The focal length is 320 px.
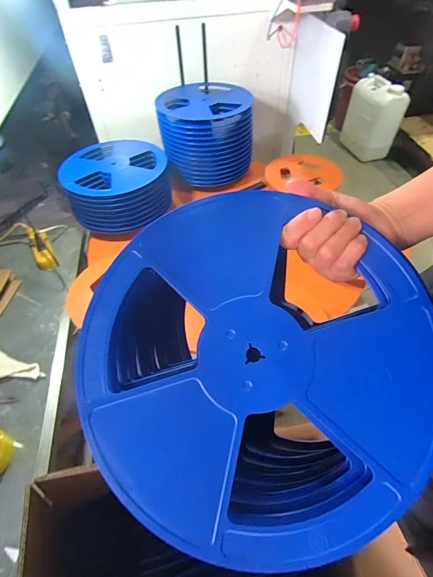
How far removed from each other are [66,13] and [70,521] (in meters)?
1.27

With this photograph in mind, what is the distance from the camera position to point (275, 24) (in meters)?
1.02

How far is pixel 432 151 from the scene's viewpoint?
71.00 inches

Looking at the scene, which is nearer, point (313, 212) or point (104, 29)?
point (313, 212)

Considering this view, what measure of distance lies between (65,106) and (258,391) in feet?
5.31

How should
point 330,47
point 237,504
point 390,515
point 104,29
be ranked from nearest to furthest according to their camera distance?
1. point 390,515
2. point 237,504
3. point 104,29
4. point 330,47

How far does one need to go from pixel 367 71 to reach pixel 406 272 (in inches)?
95.96

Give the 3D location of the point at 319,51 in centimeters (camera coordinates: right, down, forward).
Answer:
(35.3, -81.5, 109.3)

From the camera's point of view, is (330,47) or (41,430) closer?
(41,430)

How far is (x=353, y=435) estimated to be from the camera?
26.9 centimetres

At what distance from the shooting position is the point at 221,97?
40.05 inches

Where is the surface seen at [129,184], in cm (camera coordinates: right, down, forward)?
(-23.8, -28.4, 86.8)

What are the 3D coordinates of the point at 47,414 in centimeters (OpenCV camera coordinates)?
(-37.8, 28.3, 71.9)

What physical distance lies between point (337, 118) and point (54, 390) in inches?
93.68

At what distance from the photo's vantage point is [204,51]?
1.09 meters

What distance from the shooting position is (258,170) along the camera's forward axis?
114.4cm

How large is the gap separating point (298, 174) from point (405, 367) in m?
1.05

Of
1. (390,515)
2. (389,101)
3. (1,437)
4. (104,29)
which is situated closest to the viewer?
(390,515)

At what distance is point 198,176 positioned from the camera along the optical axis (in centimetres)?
104.9

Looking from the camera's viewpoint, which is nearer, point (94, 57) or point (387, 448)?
point (387, 448)

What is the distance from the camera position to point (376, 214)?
12.48 inches

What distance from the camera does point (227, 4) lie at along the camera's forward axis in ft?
3.13

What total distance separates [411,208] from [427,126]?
2173mm
